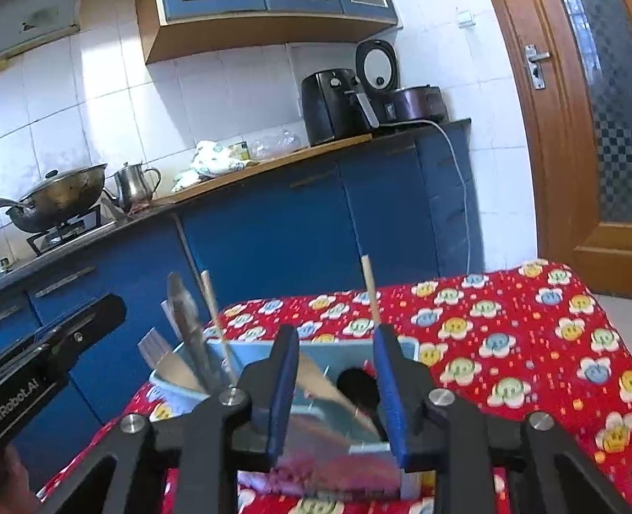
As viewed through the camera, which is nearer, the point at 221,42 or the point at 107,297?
the point at 107,297

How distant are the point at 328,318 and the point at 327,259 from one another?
0.485 meters

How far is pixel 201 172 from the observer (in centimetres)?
78.8

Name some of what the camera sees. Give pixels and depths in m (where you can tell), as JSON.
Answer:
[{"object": "holder", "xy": [327, 395], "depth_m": 0.206}, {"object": "metal utensil", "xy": [187, 318], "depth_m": 0.255}, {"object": "chopstick", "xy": [370, 291]}]

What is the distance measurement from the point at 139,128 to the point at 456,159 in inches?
49.32

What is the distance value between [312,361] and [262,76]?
1360 millimetres

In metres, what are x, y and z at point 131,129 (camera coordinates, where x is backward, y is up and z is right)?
(-1.012, 0.447, -0.664)

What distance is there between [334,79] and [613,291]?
1404 mm

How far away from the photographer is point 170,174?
1.122 meters

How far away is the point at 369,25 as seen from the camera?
1.251 m

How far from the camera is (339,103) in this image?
3.697ft

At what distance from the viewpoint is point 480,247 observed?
1.489 metres

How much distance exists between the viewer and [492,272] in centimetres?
43.9

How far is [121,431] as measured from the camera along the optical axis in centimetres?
6.4

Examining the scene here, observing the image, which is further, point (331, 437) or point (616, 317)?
point (616, 317)

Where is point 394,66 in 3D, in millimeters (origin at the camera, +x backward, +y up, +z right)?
(-1400, 911, 366)

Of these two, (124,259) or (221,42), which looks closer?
(124,259)

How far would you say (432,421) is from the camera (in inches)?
2.83
